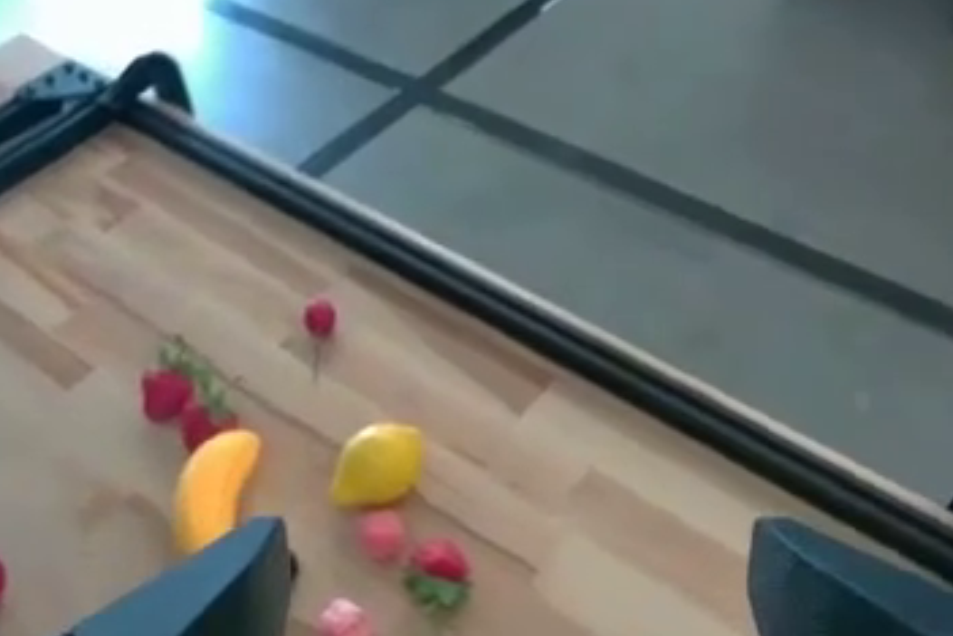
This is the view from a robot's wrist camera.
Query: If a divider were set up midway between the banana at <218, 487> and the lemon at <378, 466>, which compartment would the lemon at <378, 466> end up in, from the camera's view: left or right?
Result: right
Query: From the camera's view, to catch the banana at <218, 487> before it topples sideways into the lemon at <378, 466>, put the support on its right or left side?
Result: right
